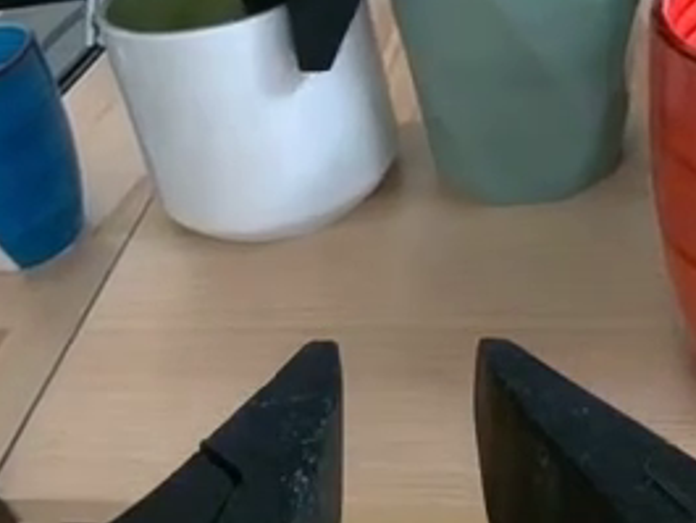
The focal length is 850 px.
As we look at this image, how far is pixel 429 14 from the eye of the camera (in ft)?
0.876

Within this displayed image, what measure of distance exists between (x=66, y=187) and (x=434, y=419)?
253 mm

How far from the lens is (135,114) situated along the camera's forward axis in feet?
0.997

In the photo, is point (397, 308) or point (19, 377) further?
point (19, 377)

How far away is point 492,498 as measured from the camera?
97 mm

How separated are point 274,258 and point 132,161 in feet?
0.682

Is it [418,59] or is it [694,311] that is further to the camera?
[418,59]

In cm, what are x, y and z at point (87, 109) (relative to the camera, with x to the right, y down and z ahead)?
(-17.3, -10.2, 56.4)

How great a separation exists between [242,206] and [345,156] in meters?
0.040

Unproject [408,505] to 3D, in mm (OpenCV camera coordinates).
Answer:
(16, 63, 225)

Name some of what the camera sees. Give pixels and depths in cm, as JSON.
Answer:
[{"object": "teal mug", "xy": [516, 19], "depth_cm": 25.8}]

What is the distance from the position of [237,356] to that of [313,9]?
0.371ft

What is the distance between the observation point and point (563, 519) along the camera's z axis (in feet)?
0.253

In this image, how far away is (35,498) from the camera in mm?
250

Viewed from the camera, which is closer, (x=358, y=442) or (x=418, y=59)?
(x=358, y=442)

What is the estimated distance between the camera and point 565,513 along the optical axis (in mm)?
76

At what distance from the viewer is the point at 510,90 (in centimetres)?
27.6

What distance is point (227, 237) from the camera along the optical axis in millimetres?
318
